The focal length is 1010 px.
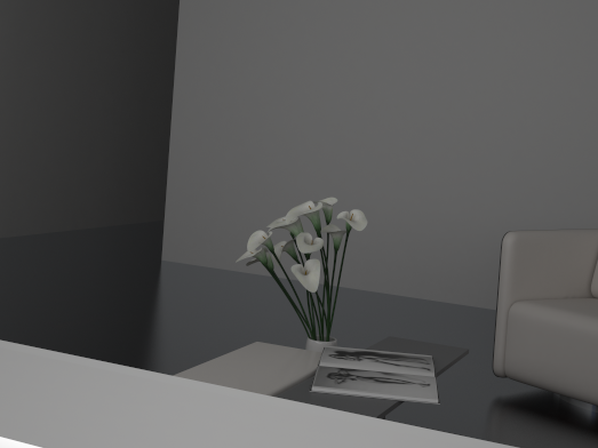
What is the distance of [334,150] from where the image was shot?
6517 millimetres

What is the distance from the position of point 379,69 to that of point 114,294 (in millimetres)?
2161

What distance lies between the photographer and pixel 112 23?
8.58 meters

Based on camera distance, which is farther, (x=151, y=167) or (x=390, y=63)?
(x=151, y=167)

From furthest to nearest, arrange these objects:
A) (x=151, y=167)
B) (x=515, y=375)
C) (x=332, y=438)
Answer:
(x=151, y=167), (x=515, y=375), (x=332, y=438)

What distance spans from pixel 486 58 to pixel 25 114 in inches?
144

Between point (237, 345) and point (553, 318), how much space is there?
4.84 feet

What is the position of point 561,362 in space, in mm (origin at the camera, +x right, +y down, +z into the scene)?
(1021, 535, 3982)

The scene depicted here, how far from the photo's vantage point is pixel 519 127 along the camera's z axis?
599 cm

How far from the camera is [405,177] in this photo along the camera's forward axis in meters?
6.32

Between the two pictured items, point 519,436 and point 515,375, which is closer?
point 519,436

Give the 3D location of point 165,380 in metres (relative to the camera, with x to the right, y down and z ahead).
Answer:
(-0.10, 0.11, 0.74)

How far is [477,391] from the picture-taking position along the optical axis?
421 cm

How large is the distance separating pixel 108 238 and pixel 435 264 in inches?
118

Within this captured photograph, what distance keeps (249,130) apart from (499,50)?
1.77 m

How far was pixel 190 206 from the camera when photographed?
7.02m

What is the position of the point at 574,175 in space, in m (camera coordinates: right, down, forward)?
(1.60, -0.29, 5.87)

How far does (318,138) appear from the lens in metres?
6.56

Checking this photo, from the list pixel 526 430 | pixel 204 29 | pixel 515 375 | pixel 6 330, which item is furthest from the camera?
pixel 204 29

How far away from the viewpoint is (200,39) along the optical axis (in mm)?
6900

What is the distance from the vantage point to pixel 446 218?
20.4 ft

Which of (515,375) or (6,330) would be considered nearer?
(515,375)

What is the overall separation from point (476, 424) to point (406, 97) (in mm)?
2956
